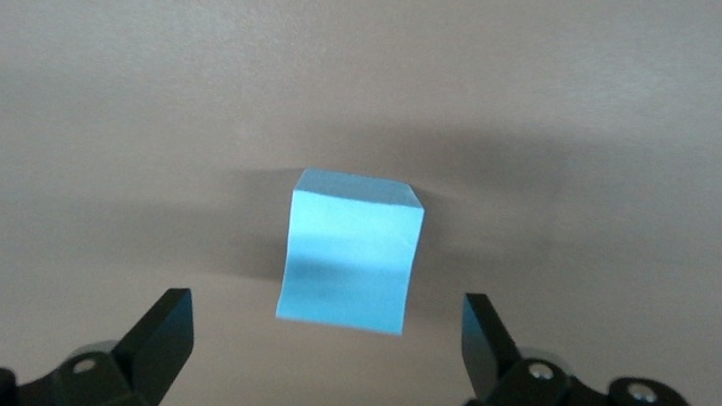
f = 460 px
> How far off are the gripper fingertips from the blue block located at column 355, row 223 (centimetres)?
about 5.7 centimetres
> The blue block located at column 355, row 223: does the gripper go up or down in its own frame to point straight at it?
up
